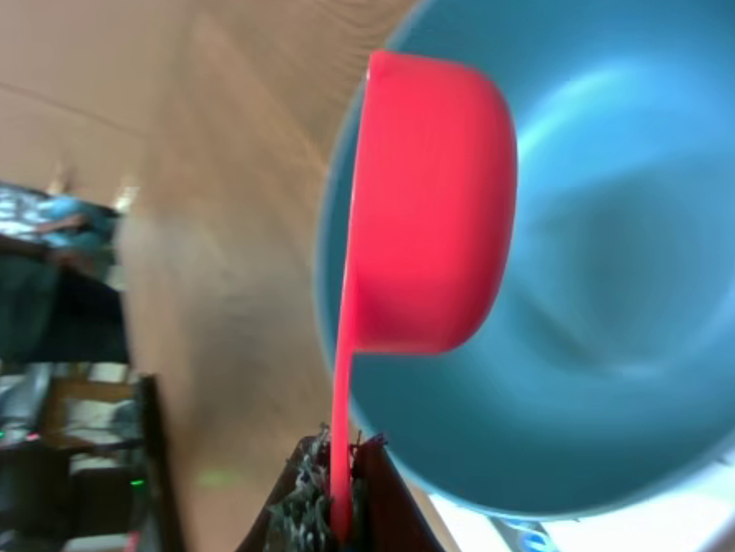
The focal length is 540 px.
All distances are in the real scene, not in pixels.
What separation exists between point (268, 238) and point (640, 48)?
351mm

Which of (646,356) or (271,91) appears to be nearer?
(646,356)

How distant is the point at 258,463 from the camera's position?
0.42m

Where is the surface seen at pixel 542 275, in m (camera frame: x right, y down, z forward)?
(0.068, 0.000, 0.210)

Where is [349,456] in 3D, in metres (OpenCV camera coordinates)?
(-0.003, 0.026, 0.078)

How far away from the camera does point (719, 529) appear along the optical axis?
6.39 inches

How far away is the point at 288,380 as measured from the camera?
0.41 meters

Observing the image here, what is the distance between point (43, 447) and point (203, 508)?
6.12 inches

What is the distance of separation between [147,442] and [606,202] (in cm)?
52.9

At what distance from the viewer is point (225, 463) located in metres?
0.46

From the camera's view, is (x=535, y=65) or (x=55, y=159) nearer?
(x=535, y=65)

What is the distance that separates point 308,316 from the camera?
1.310 feet

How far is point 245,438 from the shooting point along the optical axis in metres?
0.44

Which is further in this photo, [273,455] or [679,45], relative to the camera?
[273,455]

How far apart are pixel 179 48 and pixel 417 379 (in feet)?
2.52

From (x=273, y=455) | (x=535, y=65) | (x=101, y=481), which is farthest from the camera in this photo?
(x=101, y=481)

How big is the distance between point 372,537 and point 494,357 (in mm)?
155

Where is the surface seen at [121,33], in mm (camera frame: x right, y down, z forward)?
(-351, -345, 746)

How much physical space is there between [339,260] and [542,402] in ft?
0.30

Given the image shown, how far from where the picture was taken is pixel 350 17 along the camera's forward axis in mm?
434

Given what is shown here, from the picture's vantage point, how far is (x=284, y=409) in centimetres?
40.0

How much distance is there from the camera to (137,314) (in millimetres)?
747

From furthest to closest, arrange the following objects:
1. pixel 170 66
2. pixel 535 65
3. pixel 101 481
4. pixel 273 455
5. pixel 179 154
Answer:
pixel 170 66 > pixel 179 154 > pixel 101 481 > pixel 273 455 > pixel 535 65
